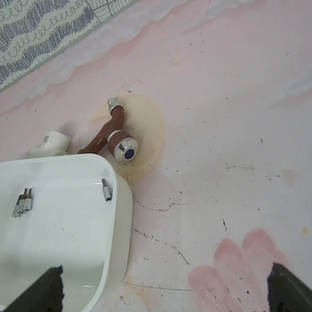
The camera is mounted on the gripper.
**Question:** How far apart sideways are the gripper tips and the white pipe fitting at <52, 144>, and in what direction in cm? A rough figure will do.
**Answer:** Left by 18 cm

**Question:** How far apart sideways are the gripper tips and the box at <121, 232>, and in what direction in cm? A rough figure will do.
**Answer:** Left by 5 cm

**Question:** How far apart sideways are the gripper tips and the brown faucet at <118, 132>, and in what direction in cm? A rough figure will do.
**Answer:** Left by 7 cm

**Question:** How far ahead of your fingertips is the white pipe fitting at <52, 144>, counting only the way the gripper faces in cm? A rough figure will do.
**Answer:** Roughly 25 cm

**Question:** Determine the axial distance between the fingertips and the box at <121, 232>. Measure in cm. A rough figure will do.
**Answer:** Roughly 12 cm

